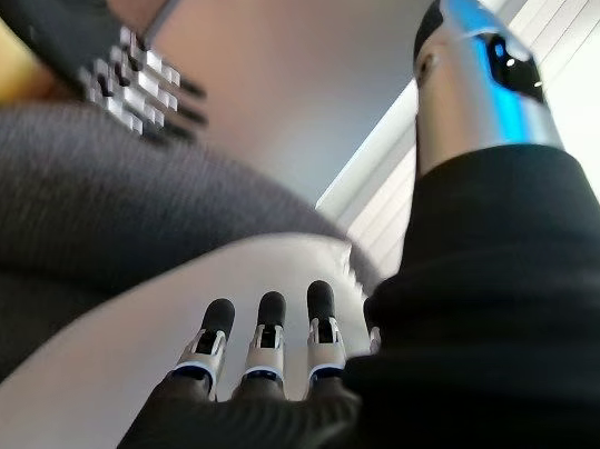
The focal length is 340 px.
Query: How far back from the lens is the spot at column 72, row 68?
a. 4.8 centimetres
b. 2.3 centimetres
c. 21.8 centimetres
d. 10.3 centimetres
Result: c
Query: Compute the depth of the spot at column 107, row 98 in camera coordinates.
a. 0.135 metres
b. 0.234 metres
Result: b
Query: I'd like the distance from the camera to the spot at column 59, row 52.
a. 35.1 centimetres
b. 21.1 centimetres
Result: b
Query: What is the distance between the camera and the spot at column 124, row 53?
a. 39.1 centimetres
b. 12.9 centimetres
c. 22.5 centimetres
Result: c
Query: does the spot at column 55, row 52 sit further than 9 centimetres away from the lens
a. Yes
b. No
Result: a
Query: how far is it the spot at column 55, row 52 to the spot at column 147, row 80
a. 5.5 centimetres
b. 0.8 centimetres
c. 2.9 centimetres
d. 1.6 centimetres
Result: a
